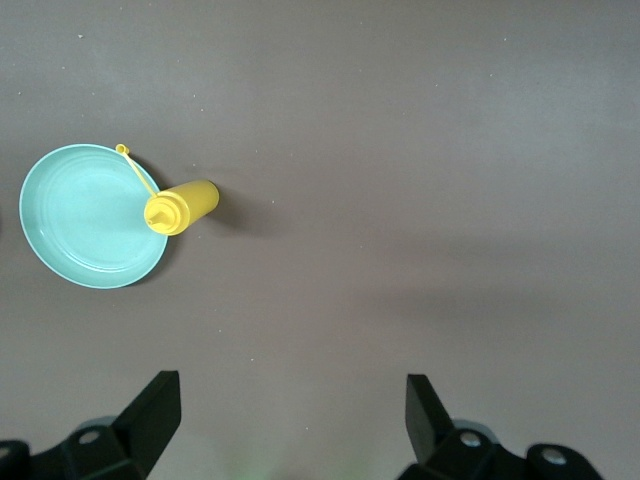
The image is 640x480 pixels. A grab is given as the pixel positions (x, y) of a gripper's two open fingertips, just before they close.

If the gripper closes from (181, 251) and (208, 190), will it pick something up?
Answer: No

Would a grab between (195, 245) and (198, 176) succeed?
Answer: No

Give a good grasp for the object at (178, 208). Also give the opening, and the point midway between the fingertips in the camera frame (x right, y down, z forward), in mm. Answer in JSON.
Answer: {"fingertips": [[157, 182], [187, 238]], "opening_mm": 68, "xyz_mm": [-162, -33, 416]}

